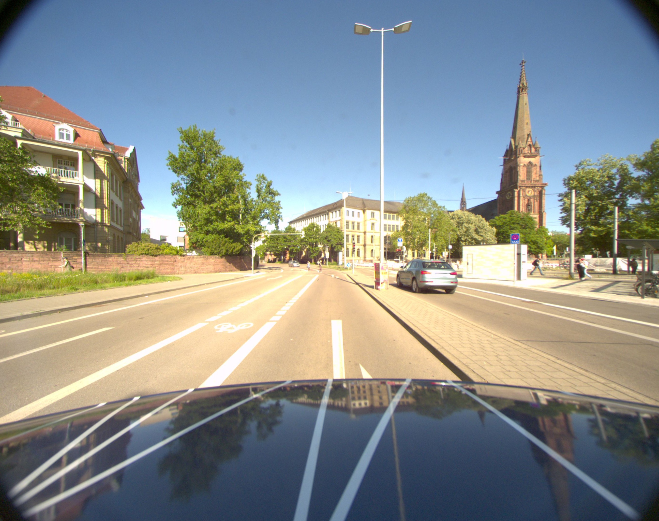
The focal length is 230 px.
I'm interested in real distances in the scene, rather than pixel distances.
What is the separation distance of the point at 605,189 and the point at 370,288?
61.9m

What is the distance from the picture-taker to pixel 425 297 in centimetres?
1019

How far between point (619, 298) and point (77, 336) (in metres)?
19.6

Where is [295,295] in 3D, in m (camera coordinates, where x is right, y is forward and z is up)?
(-1.80, 11.63, -1.61)

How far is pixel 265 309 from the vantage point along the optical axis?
829 centimetres

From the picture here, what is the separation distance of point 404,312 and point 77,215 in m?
39.7

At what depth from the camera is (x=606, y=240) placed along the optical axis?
42.2 meters

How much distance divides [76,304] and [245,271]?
25.3 meters

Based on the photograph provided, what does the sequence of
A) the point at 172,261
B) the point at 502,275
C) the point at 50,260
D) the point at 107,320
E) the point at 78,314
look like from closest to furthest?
the point at 107,320 → the point at 78,314 → the point at 502,275 → the point at 50,260 → the point at 172,261

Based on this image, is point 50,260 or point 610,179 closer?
point 50,260

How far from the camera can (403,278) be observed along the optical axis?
12.3 m

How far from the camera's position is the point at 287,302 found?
9639 millimetres

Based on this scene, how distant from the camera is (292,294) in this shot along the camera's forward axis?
11945 millimetres

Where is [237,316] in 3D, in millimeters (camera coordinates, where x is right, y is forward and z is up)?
(-2945, 7323, -1693)

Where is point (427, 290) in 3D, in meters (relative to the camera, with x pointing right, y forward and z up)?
(4.02, 9.67, -1.13)

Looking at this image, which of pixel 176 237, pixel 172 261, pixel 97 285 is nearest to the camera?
pixel 97 285

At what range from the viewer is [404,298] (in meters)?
9.11

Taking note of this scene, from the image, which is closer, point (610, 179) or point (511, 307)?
point (511, 307)

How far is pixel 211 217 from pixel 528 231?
9037cm

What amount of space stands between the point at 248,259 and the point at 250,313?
3243cm

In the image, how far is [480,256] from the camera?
19.0 m

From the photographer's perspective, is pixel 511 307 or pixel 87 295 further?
pixel 87 295

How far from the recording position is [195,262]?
27.7 m
